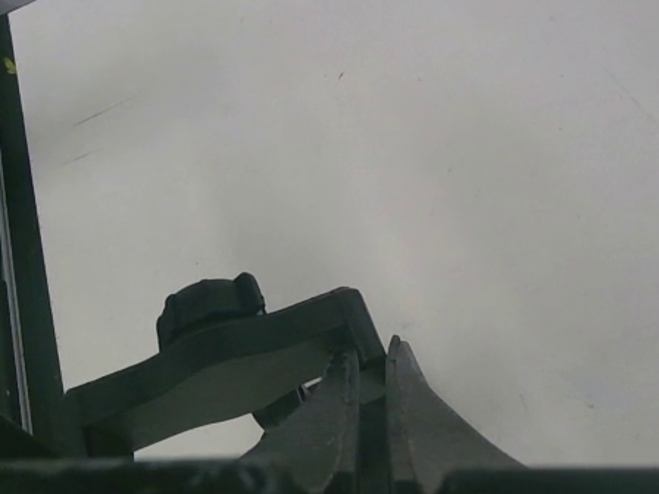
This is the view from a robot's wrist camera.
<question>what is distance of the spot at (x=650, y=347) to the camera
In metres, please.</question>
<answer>Approximately 0.309 metres.</answer>
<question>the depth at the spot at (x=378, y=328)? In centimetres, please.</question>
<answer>Approximately 35.9 centimetres.</answer>
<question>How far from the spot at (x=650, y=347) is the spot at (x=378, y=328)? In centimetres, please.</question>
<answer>16.0 centimetres</answer>
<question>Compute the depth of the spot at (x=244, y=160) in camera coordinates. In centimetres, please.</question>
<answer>Around 46.2 centimetres.</answer>
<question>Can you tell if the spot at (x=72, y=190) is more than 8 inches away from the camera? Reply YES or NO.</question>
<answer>YES</answer>
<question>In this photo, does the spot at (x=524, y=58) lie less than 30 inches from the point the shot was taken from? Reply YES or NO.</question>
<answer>YES</answer>
